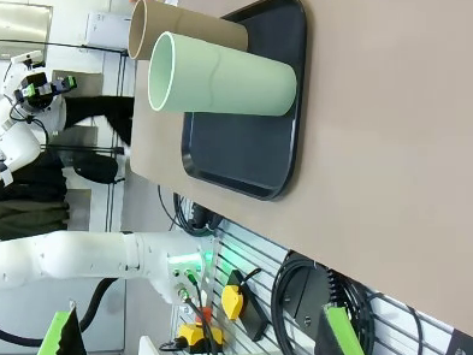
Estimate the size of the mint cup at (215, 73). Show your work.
Actual span ≈ 17.2 cm
Edges: (150, 71), (295, 77)
Span in pixels = √((295 - 150)² + (77 - 71)²) = 145 px
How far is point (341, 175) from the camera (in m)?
0.424
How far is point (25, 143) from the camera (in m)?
1.063
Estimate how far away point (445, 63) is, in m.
0.300
